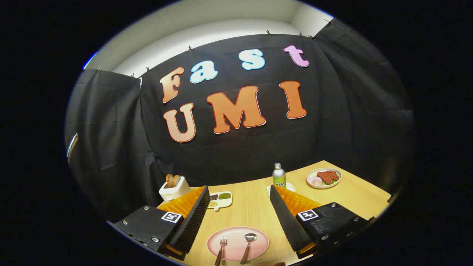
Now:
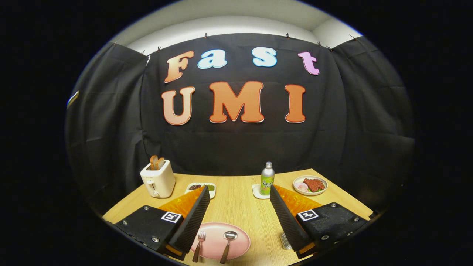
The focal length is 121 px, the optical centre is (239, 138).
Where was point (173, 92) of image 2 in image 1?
[174, 111]
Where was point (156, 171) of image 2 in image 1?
[174, 188]
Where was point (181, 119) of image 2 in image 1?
[187, 136]
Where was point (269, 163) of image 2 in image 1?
[277, 164]
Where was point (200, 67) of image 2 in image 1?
[193, 81]
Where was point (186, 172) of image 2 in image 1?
[202, 184]
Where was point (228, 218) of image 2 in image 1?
[246, 222]
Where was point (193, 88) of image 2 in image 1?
[191, 104]
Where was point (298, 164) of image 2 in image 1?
[309, 158]
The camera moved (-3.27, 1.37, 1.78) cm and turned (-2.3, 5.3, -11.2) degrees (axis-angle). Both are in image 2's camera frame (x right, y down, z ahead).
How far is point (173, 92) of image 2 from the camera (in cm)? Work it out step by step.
In image 1: (174, 111)
Lens distortion: too large to triangulate
Estimated depth ≈ 74.7 cm
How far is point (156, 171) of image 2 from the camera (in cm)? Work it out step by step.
In image 1: (174, 188)
Lens distortion: too large to triangulate
Estimated depth ≈ 42.3 cm
